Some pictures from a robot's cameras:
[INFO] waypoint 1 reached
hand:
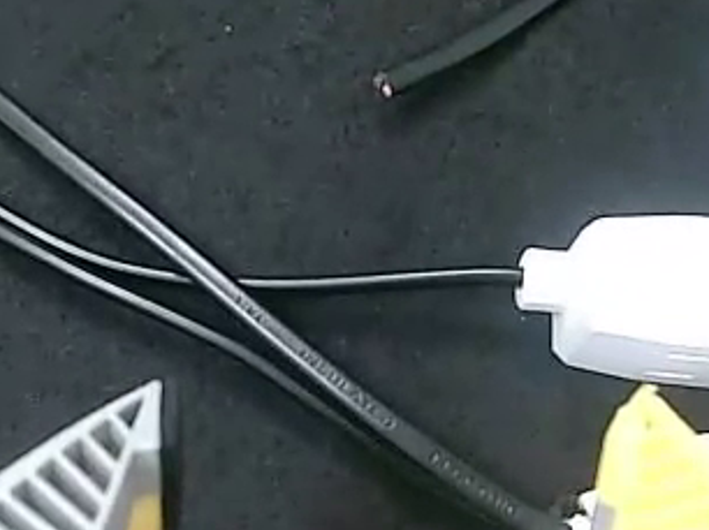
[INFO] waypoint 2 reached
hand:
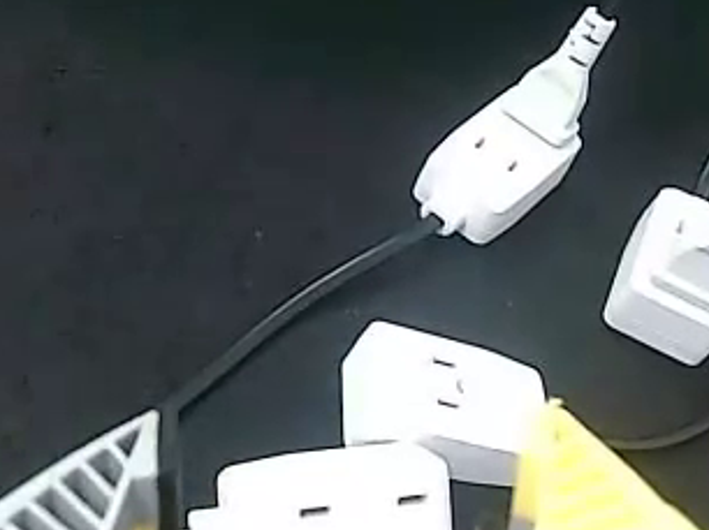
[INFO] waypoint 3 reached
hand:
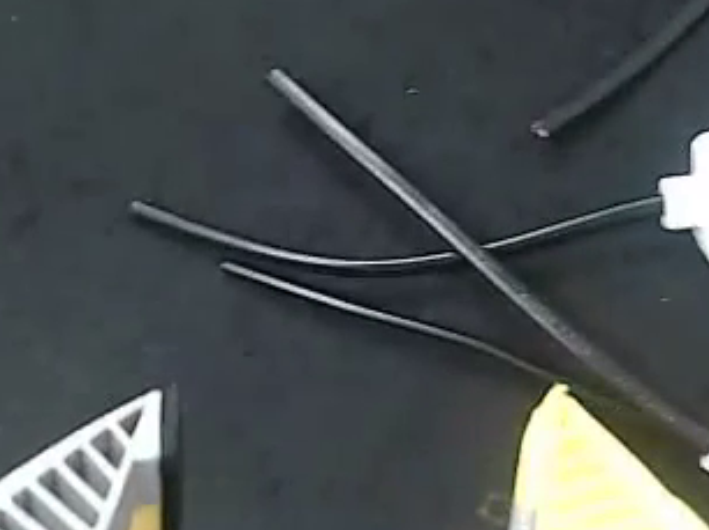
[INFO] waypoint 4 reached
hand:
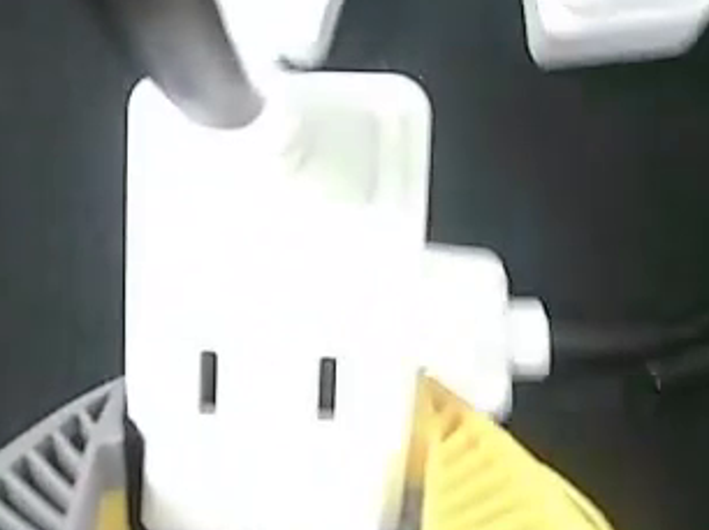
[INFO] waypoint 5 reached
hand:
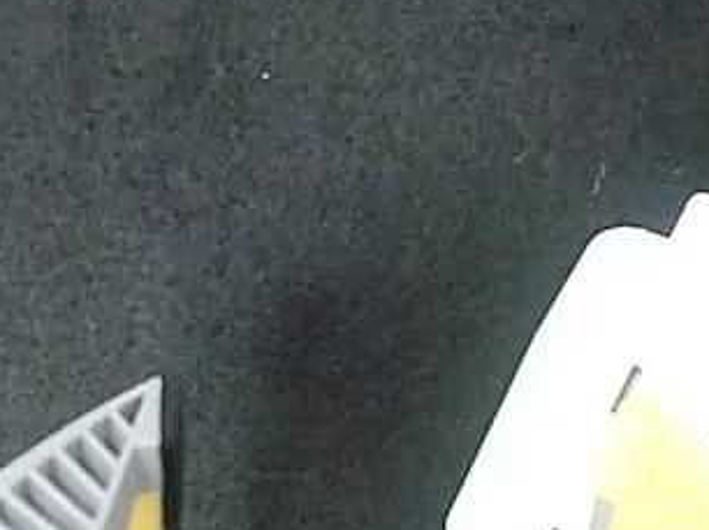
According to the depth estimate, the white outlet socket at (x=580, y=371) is twelve centimetres from the camera.
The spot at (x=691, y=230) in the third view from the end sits twenty-five centimetres from the camera.
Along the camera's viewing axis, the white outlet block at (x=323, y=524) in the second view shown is twenty-three centimetres out.
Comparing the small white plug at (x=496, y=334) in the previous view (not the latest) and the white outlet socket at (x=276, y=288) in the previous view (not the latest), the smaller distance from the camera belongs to the white outlet socket.
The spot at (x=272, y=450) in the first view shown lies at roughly eighteen centimetres from the camera.
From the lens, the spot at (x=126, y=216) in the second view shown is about twenty-nine centimetres away.
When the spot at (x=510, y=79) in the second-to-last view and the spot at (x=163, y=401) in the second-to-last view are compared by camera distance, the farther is the spot at (x=510, y=79) in the second-to-last view.
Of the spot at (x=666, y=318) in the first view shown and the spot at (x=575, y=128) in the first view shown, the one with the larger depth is the spot at (x=575, y=128) in the first view shown.
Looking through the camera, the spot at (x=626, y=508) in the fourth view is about nineteen centimetres away.
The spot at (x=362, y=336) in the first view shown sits eighteen centimetres from the camera.
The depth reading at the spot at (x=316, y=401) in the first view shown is eighteen centimetres.
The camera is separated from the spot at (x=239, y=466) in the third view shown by twenty-five centimetres.
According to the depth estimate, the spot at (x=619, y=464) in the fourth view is nineteen centimetres from the camera.
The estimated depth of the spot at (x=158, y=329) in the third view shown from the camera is twenty-six centimetres.
